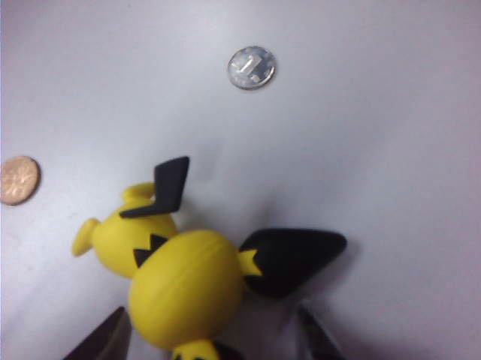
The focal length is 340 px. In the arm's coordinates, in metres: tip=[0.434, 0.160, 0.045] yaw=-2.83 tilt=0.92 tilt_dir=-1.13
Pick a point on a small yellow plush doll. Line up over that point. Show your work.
Small yellow plush doll: at (180, 281)
Spot straight below the gripper: (212, 311)
Offset right in the picture ≈ -0.003 m
Offset up in the picture ≈ 0.006 m
Picture right, in the arm's axes = (cos(yaw), sin(yaw)) = (cos(-2.83), sin(-2.83)) = (-0.952, -0.307)
Picture up, in the arm's axes = (-sin(yaw), cos(yaw)) = (0.307, -0.952)
Move = offset right × picture right + offset up × picture up = -0.003 × (-0.952, -0.307) + 0.006 × (0.307, -0.952) = (0.005, -0.005) m
Target = tip + move = (0.434, 0.160) + (0.005, -0.005) = (0.439, 0.155) m
Distance to move = √(0.005² + (-0.005)²) = 0.007 m
Already lined up (within 0.02 m)? 0.007 < 0.02, so yes
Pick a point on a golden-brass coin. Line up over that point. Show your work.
Golden-brass coin: at (16, 180)
Spot straight below the gripper: (212, 311)
Offset right in the picture ≈ -0.087 m
Offset up in the picture ≈ 0.047 m
Picture right, in the arm's axes = (cos(yaw), sin(yaw)) = (cos(-2.83), sin(-2.83)) = (-0.952, -0.307)
Picture up, in the arm's axes = (-sin(yaw), cos(yaw)) = (0.307, -0.952)
Move = offset right × picture right + offset up × picture up = -0.087 × (-0.952, -0.307) + 0.047 × (0.307, -0.952) = (0.097, -0.018) m
Target = tip + move = (0.434, 0.160) + (0.097, -0.018) = (0.531, 0.142) m
Distance to move = √(0.097² + (-0.018)²) = 0.099 m
Already lined up (within 0.02 m)? 0.099 ≥ 0.02, so no
